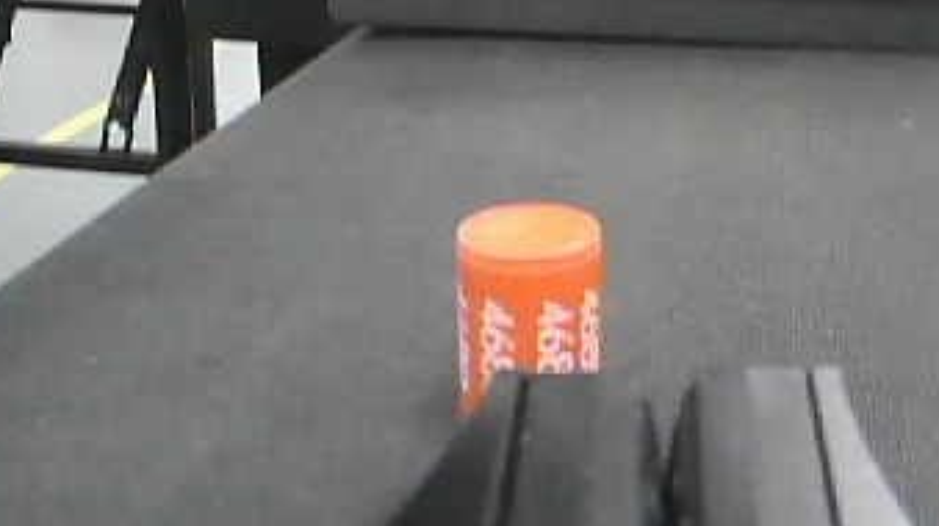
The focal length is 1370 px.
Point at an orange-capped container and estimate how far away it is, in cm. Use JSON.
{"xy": [527, 256], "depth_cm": 41.6}
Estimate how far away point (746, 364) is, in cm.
51.8
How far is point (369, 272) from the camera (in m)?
0.597
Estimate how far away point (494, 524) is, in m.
0.088
